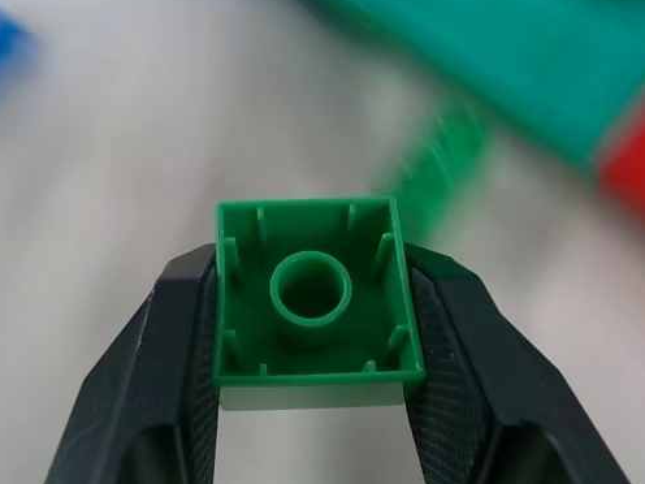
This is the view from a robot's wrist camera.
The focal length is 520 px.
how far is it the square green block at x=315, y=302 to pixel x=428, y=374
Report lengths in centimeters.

About 2.5 centimeters

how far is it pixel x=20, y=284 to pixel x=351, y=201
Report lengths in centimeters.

About 10.3 centimeters

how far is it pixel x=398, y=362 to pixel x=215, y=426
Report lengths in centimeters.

About 3.0 centimeters

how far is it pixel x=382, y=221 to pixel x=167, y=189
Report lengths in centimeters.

About 8.6 centimeters

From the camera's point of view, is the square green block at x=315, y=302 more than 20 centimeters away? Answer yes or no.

No

